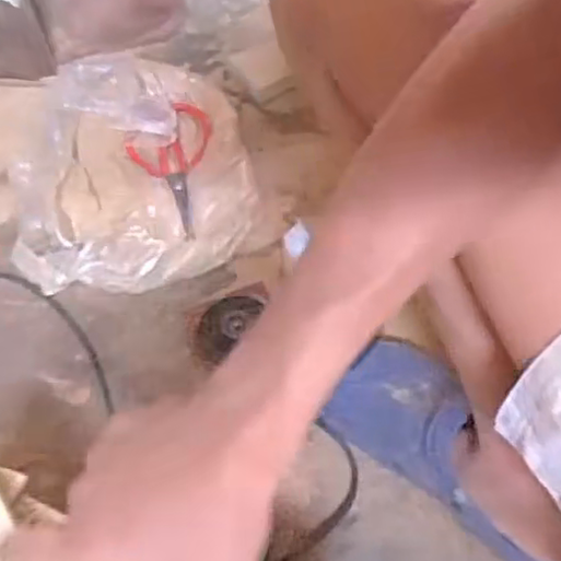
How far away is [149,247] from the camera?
0.733 metres

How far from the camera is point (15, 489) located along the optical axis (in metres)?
0.527

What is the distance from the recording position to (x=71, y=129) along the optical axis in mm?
814

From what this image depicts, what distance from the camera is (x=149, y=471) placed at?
351 mm

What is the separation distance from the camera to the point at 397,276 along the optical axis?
0.337 m

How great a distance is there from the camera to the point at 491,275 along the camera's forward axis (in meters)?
0.432

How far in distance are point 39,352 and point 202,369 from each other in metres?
0.176

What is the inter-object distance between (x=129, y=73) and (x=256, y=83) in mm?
164

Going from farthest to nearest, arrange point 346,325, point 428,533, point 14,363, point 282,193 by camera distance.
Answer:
point 282,193 → point 14,363 → point 428,533 → point 346,325

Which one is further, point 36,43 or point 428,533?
point 36,43

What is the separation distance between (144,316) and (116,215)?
13.4 cm

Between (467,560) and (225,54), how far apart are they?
0.670m

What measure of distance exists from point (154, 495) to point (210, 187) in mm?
492

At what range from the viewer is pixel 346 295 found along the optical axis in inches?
13.17

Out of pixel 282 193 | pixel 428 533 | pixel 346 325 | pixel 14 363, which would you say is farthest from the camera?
pixel 282 193

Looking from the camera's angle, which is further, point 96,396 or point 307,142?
point 307,142

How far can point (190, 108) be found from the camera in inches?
34.96

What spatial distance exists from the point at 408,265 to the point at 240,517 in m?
0.145

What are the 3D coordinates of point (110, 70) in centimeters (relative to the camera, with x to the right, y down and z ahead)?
(-20.4, -25.3, 84.9)

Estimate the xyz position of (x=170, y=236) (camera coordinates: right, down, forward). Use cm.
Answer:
(-11.5, -4.6, 74.5)

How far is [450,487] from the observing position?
0.631 meters

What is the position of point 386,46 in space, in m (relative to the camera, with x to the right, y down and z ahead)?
(0.075, -0.167, 0.511)
